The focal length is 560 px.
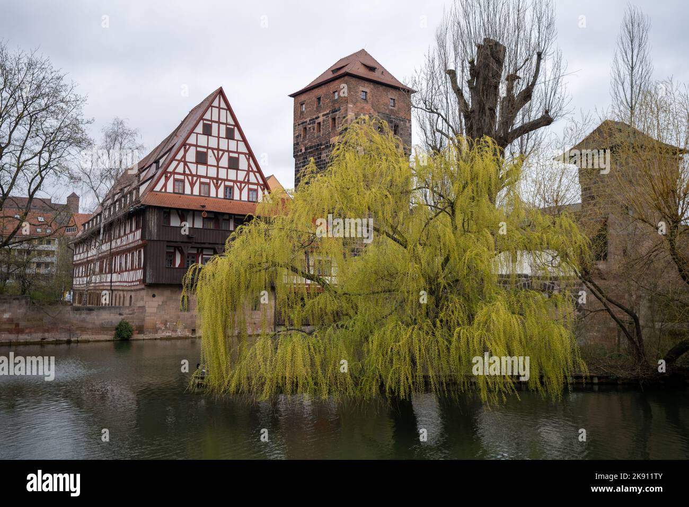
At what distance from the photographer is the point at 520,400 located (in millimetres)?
12391

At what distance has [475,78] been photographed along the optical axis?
14891 mm

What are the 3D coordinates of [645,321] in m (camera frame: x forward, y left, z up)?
(15.73, -8.43, -1.91)

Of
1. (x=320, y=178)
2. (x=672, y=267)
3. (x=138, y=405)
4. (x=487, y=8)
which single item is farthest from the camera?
(x=487, y=8)

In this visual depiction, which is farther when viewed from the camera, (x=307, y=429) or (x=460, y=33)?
(x=460, y=33)

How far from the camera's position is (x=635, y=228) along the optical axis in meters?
14.0

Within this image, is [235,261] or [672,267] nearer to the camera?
[235,261]

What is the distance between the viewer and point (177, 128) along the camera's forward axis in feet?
109

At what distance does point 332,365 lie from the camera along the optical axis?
8914mm

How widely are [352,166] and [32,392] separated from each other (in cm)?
963

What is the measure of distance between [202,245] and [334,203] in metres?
19.8

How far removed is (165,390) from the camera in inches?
520

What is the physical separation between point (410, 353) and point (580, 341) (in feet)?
33.2

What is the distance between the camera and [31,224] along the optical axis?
20453 millimetres

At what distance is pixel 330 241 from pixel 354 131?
1.94 metres

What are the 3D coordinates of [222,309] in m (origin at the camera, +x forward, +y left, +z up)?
(9.30, 2.02, -0.94)

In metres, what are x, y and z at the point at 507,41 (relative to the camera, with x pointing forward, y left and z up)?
(15.91, -4.62, 6.00)

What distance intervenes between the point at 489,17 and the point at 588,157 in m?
5.15

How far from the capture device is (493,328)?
7.73 metres

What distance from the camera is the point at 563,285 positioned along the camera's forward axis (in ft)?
29.5

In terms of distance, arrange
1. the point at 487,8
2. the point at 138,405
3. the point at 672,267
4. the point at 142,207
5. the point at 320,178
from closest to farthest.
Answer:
the point at 320,178 → the point at 138,405 → the point at 672,267 → the point at 487,8 → the point at 142,207

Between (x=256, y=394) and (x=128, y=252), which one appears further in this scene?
(x=128, y=252)

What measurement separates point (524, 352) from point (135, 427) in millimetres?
6583
